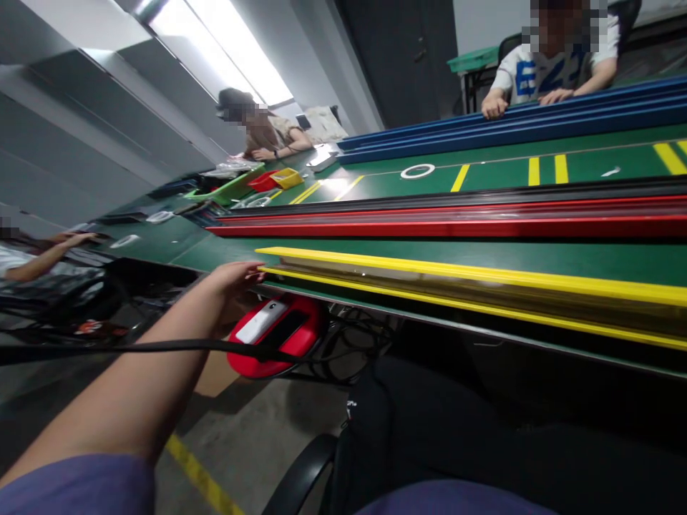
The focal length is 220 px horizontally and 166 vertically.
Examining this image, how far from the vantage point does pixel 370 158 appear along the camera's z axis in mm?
914

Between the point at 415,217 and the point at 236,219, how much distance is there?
2.242 ft

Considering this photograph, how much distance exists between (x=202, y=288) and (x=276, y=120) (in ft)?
5.48

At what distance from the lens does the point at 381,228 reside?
1.517ft

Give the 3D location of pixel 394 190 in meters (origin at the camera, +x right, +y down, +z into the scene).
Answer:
(0.168, -0.293, 0.701)

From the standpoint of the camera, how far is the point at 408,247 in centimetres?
41.5

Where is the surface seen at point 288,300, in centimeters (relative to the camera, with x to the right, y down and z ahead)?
(-15.5, 17.4, 73.2)

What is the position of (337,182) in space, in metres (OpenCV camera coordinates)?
(-0.016, -0.399, 0.908)

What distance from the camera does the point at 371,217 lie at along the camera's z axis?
0.52m

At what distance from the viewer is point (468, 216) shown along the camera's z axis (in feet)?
1.25

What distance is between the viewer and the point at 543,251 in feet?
0.89

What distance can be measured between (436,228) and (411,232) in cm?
5.4

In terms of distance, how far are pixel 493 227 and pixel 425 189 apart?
0.40 meters

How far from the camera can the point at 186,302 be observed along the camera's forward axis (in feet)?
1.35

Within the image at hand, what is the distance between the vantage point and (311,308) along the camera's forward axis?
0.68 meters

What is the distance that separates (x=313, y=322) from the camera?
0.65 m
